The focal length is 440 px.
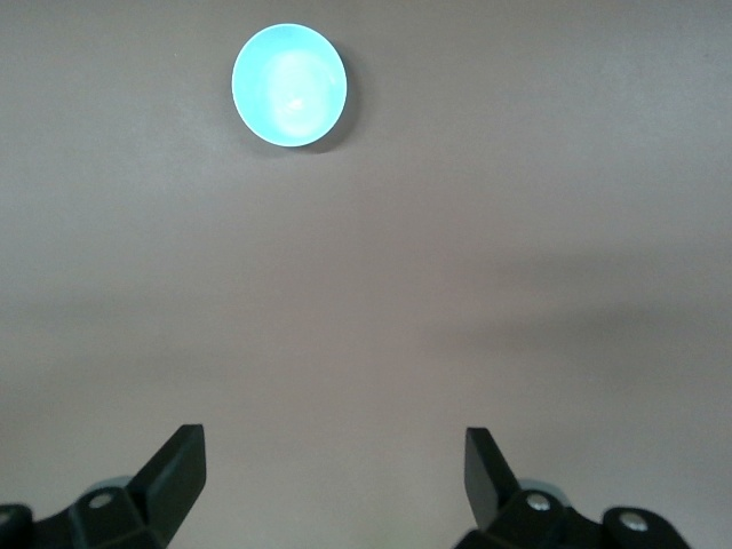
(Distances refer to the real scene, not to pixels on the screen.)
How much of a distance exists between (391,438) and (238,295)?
27.2cm

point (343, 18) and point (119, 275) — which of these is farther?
point (119, 275)

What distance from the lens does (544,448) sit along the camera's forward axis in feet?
1.88

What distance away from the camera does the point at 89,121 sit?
0.51 meters

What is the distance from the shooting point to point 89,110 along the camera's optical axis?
0.51 m

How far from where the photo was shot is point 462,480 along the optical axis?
0.59 m

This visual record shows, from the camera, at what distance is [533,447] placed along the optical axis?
0.57 metres

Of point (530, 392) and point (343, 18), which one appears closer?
point (343, 18)

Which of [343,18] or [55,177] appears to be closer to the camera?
[343,18]

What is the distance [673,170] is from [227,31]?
20.55 inches

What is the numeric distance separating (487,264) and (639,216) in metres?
0.18

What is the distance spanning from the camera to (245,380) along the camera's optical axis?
574mm

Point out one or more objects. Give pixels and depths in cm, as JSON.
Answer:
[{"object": "blue bowl", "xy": [288, 85], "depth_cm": 48.6}]

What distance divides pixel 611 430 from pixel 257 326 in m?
0.47

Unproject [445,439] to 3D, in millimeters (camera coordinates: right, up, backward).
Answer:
(100, -214, -578)

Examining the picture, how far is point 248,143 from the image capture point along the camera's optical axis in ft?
1.67

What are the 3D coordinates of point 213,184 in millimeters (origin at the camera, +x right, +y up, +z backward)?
(-184, 108, -522)

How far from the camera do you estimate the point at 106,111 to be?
509 millimetres
